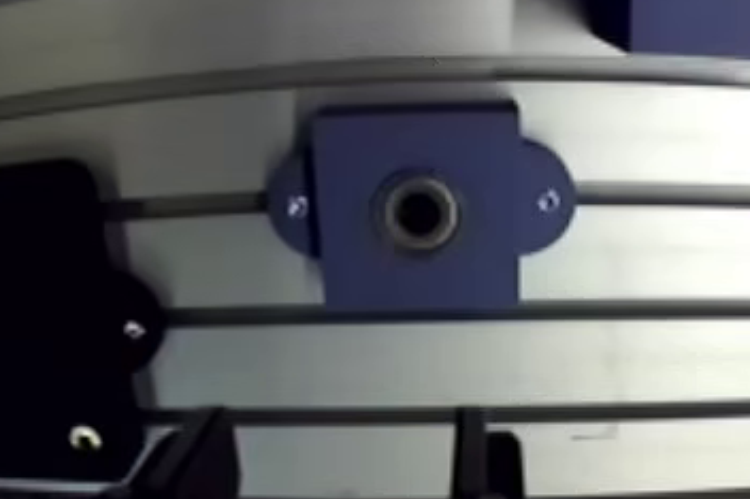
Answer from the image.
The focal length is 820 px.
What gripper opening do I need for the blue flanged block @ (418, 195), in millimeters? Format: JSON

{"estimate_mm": 76}

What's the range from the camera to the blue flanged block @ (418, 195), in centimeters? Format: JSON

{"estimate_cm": 29.3}

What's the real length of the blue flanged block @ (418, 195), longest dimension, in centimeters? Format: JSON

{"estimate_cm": 11.8}

